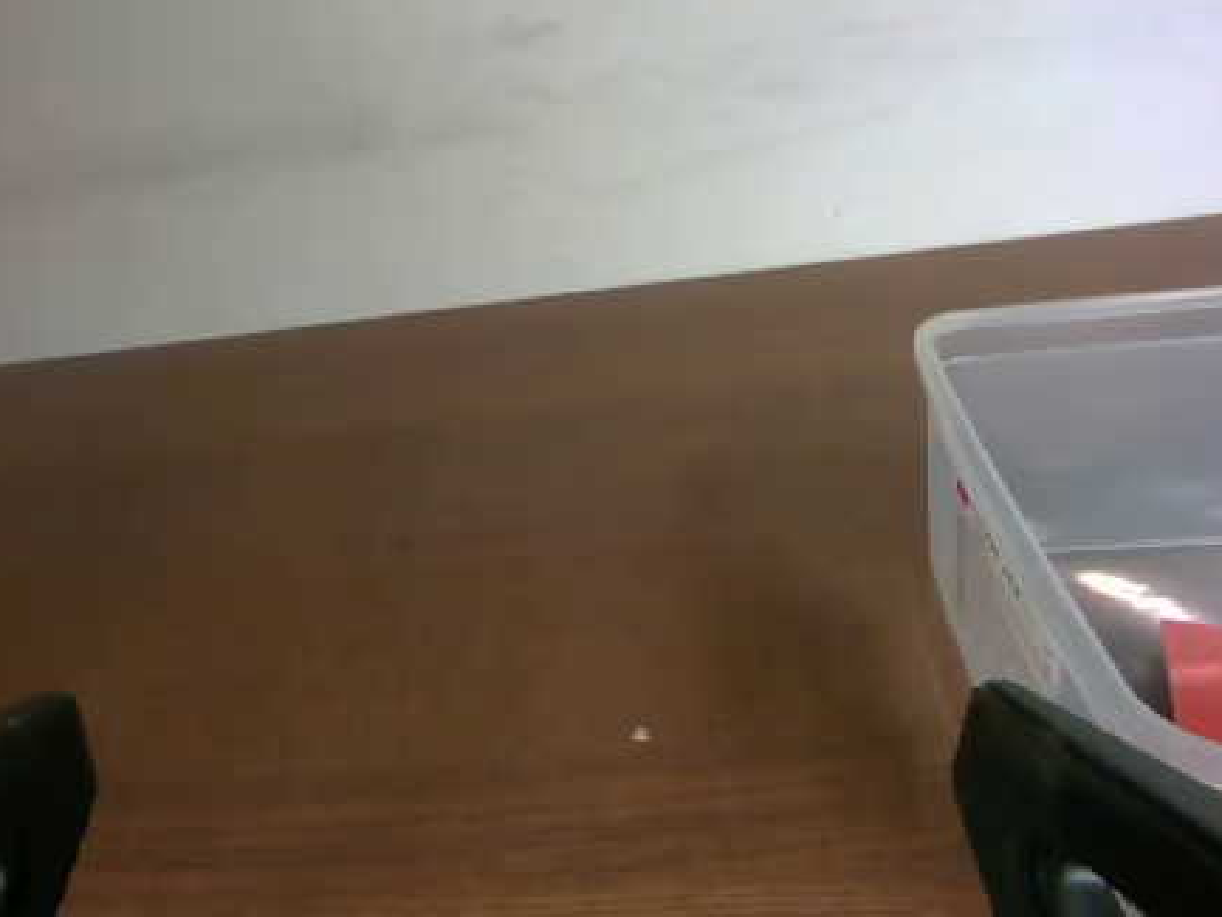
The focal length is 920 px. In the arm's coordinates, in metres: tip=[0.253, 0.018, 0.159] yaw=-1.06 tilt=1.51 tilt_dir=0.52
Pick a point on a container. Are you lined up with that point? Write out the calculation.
Container: at (1183, 433)
Going straight down, the gripper lands: below the image
Error right in the image ≈ 0.209 m
Error up in the image ≈ 0.203 m
Image right, in the arm's axes = (cos(yaw), sin(yaw)) = (cos(-1.06), sin(-1.06)) = (0.489, -0.872)
Image up, in the arm's axes = (-sin(yaw), cos(yaw)) = (0.872, 0.489)
Move = error right * image right + error up * image up = 0.209 * (0.489, -0.872) + 0.203 * (0.872, 0.489) = (0.279, -0.083) m
Goal = tip + move = (0.253, 0.018) + (0.279, -0.083) = (0.532, -0.065) m
Length of the move = sqrt(0.279^2 + (-0.083)^2) = 0.291 m
Lined up (within 0.02 m)? 0.291 >= 0.02, so no
